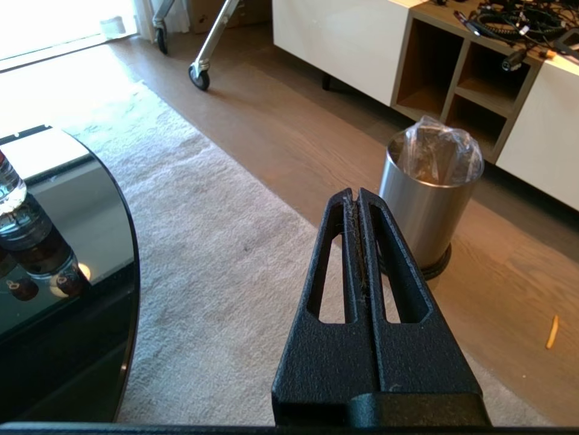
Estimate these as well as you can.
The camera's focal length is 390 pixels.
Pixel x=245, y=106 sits 1.46 meters from the camera.
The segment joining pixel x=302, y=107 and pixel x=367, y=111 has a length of 0.24 meters.
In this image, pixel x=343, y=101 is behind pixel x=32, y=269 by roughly 1.03 meters.
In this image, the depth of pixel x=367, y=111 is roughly 1.42 meters.
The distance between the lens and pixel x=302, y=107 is 1.45 meters.
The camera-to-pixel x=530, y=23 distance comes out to 0.90 meters.
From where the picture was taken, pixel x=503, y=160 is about 1.02 meters away.
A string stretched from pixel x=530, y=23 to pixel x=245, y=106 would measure 0.92 meters.
